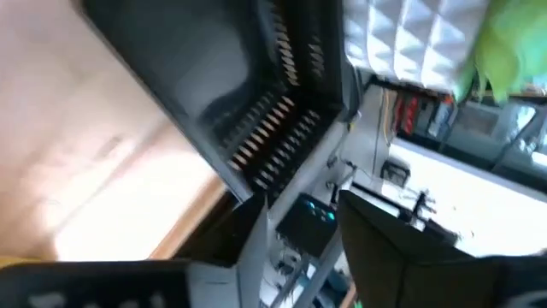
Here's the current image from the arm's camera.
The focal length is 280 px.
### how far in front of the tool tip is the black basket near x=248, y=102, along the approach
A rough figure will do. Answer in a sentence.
Depth-wise, along the approach, the black basket near x=248, y=102 lies in front of the fingers by 111 mm.

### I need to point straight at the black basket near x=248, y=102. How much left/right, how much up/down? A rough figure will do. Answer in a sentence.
Aiming the tool tip at the black basket near x=248, y=102 without moving forward requires 34 mm to the left and 19 mm up.

